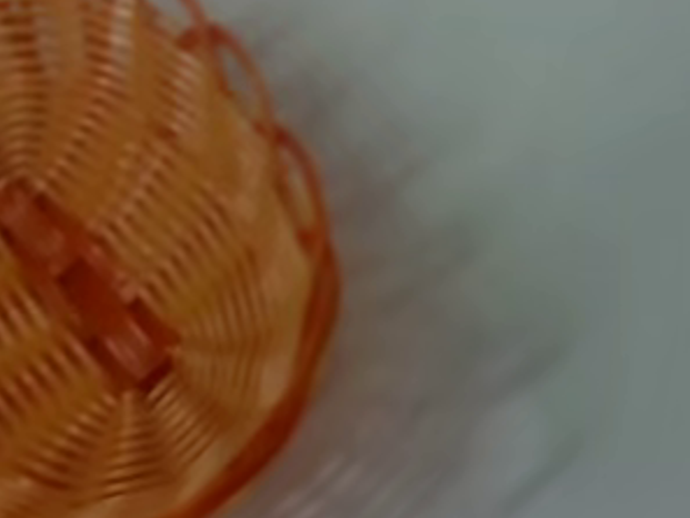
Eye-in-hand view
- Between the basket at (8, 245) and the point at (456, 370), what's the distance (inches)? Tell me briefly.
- 4.7 in
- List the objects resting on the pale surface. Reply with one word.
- Basket
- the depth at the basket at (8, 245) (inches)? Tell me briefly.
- Approximately 13.6 in.
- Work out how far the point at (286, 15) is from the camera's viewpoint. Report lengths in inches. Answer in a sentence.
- The point at (286, 15) sits about 14.2 in away.
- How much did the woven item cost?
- I can't tell its price from the photo.
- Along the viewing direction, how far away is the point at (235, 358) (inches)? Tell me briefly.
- Around 12.1 in.
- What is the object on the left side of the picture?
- A woven wicker basket
